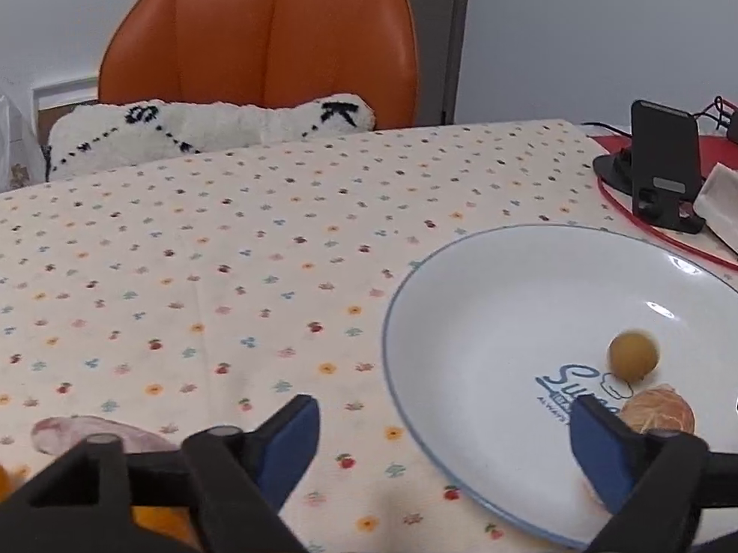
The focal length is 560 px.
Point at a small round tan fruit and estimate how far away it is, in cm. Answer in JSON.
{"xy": [633, 355], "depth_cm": 26.2}
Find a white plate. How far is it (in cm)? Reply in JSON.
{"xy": [500, 328], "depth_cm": 29.0}
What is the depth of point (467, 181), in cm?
43.8
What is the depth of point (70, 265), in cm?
30.8
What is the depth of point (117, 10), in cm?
125.2
